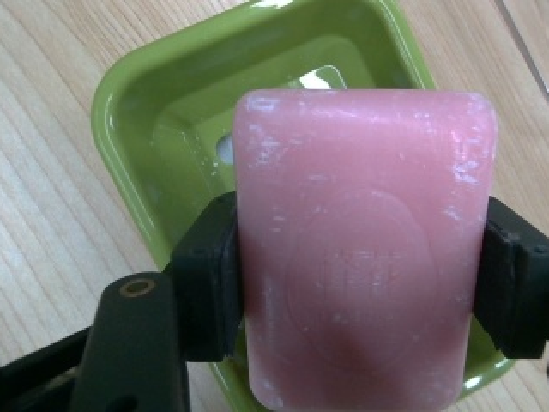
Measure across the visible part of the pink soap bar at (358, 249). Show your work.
Actual size ≈ 5.0 cm
Endpoints: (241, 249), (479, 249)
Size in pixels = 479 − 241 = 238 px
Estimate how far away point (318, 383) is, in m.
0.082
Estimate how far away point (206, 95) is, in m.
0.115
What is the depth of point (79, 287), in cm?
12.9
